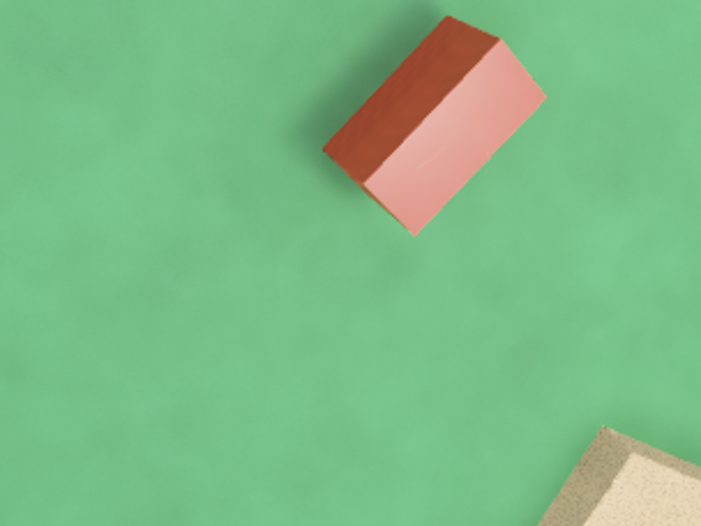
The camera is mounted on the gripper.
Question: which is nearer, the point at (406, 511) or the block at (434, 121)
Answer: The block at (434, 121).

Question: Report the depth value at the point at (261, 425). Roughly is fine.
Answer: ~43 cm.

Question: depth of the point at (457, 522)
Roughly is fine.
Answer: ~48 cm.

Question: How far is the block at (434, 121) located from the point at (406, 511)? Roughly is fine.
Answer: ~18 cm.

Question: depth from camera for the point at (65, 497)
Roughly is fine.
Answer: ~41 cm.

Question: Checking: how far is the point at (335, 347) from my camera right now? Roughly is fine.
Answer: ~42 cm.

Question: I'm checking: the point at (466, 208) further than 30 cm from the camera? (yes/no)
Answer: Yes.

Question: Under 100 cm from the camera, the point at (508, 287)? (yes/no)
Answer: Yes.

